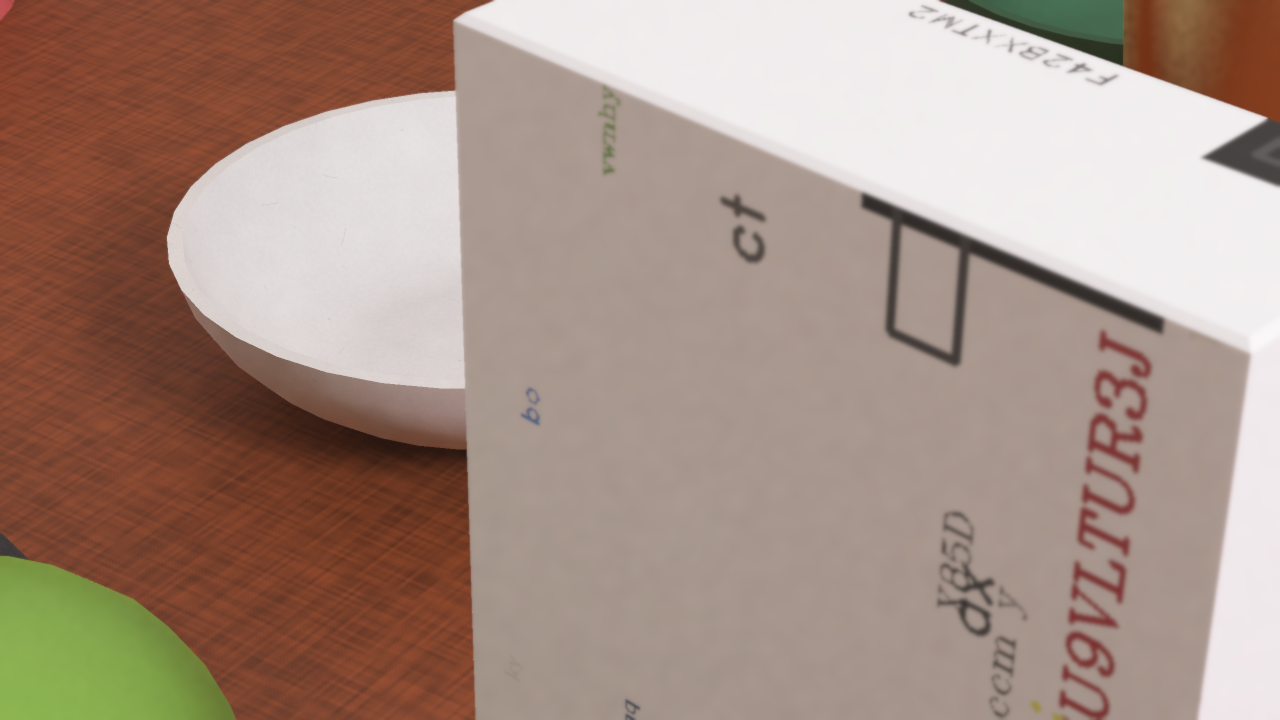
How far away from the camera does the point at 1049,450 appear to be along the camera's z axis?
22.3cm

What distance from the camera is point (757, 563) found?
0.255 m

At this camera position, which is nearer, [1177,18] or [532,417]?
[532,417]

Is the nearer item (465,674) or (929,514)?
(929,514)

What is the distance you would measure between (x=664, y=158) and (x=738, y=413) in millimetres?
25

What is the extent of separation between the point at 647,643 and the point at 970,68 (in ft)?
0.225

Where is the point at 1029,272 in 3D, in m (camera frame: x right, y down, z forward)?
(0.032, -0.007, 0.217)

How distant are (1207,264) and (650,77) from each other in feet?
0.186

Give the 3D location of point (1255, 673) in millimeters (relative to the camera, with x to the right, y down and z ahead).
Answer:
(53, 27, 228)

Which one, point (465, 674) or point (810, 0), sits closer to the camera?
point (810, 0)

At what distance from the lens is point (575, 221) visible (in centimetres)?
25.5

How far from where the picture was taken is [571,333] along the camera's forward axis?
0.860ft

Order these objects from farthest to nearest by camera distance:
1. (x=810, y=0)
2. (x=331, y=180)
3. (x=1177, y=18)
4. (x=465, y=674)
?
(x=331, y=180)
(x=1177, y=18)
(x=465, y=674)
(x=810, y=0)

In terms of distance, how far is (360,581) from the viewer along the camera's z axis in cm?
48.0

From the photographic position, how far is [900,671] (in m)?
0.247

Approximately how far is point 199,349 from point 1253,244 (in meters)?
0.361

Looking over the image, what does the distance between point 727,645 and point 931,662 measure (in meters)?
0.027

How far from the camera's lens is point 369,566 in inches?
19.07

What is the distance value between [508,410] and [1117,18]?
1.459 feet

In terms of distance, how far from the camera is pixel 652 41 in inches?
9.87

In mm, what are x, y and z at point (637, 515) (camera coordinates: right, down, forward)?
(0, 15, 266)

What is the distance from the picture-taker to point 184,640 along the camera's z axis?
46.5 cm

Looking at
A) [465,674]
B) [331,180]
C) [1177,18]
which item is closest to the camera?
[465,674]
